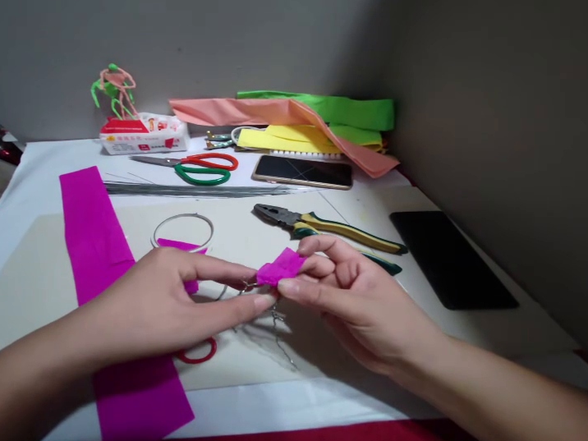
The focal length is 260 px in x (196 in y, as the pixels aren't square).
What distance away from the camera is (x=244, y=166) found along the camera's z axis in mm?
459

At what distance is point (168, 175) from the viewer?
42.4cm

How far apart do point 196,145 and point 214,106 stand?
4.31 inches

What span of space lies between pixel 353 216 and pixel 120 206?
1.154 ft

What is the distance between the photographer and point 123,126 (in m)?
0.42

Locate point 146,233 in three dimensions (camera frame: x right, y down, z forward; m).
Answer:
(-0.199, 0.025, 0.320)

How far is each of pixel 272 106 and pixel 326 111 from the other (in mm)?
122

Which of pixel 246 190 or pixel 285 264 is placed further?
pixel 246 190

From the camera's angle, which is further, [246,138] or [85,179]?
[246,138]

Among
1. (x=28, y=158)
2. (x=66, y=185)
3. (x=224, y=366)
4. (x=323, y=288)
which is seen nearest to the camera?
(x=323, y=288)

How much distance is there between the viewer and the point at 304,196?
0.42 meters

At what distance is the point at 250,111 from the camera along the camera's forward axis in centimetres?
49.8

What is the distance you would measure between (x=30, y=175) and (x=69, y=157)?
0.09m

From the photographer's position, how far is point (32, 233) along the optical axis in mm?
300

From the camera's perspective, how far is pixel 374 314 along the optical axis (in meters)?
0.18

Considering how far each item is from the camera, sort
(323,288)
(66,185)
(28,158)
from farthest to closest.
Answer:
(28,158), (66,185), (323,288)

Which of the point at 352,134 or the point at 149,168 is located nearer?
the point at 149,168

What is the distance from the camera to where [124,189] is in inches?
15.18

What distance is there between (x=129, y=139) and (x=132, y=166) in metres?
0.07

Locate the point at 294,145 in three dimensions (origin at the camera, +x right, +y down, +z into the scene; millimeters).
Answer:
(2, -198, 505)

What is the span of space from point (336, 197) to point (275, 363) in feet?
0.96

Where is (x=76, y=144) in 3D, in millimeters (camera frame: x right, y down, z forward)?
(-475, -221, 466)

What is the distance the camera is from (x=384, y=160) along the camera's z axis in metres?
0.46
